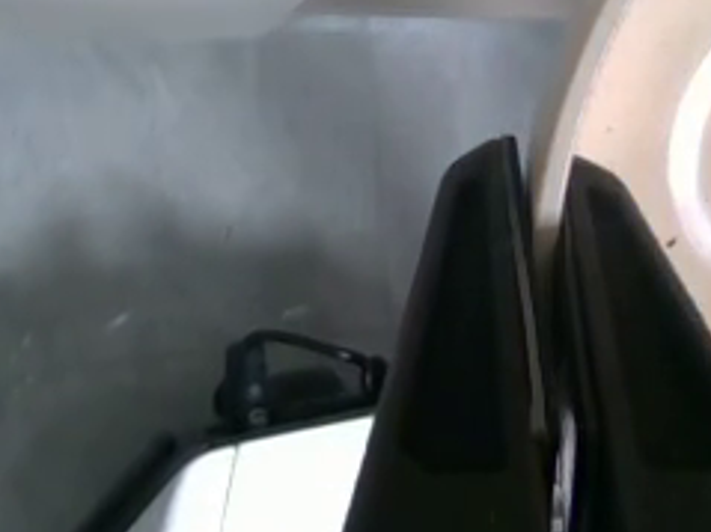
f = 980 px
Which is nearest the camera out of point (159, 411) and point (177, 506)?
point (177, 506)
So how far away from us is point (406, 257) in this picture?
~849 mm
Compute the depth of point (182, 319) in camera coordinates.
~775 mm
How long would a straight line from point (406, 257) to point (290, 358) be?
~265 mm
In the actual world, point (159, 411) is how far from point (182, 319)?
~72 mm
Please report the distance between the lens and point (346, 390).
~599 mm
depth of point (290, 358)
~606 mm
